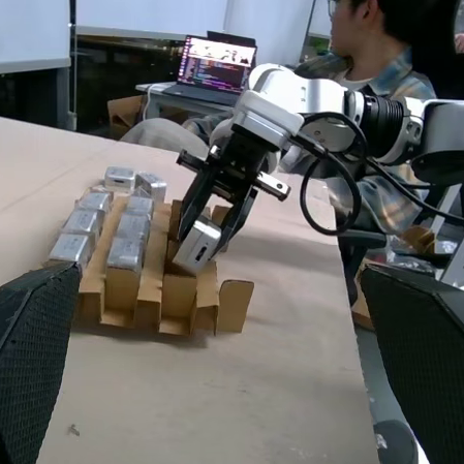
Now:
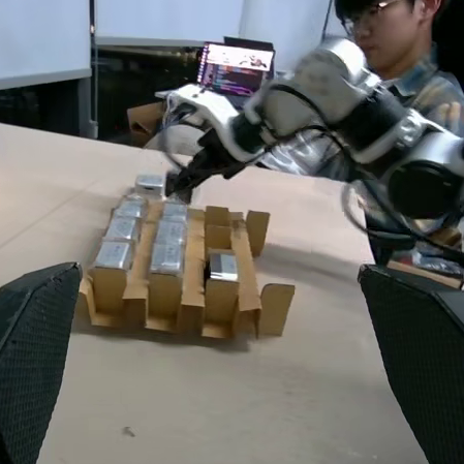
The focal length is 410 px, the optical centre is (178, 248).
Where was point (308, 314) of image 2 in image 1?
[270, 311]
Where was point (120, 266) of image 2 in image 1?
[76, 259]
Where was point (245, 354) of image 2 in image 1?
[202, 351]
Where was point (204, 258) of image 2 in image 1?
[165, 253]
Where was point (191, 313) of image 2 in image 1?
[148, 309]
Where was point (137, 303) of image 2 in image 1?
[93, 297]
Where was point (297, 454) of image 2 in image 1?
[247, 454]
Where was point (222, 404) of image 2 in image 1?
[175, 402]
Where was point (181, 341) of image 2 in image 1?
[138, 337]
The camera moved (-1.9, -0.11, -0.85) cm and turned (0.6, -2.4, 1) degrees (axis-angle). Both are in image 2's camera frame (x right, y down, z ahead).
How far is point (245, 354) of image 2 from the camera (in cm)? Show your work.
Match in image 1: (202, 351)
Lens distortion: small
With the camera's turn undone = (202, 351) rotated by (-0.6, 2.4, -1) degrees = (221, 355)
Disparity in x = 221 - 245 = -24 px
Pixels from centre = 221 - 178 = 43 px
Depth = (focal length · move right - pixels from centre · move ahead) / disparity = (410 · (-1.9) - 43 · (-0.85)) / (-24) = (-779 - (-36.55)) / (-24) = -742.45 / (-24) = 30.9 cm
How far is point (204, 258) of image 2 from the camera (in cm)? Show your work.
Match in image 1: (165, 253)
Lens distortion: small
With the camera's turn undone = (165, 253) rotated by (-0.6, 2.4, -1) degrees = (182, 257)
Disparity in x = 182 - 204 = -22 px
Pixels from centre = 182 - 178 = 4 px
Depth = (focal length · move right - pixels from centre · move ahead) / disparity = (410 · (-1.9) - 4 · (-0.85)) / (-22) = (-779 - (-3.4)) / (-22) = -775.6 / (-22) = 35.3 cm
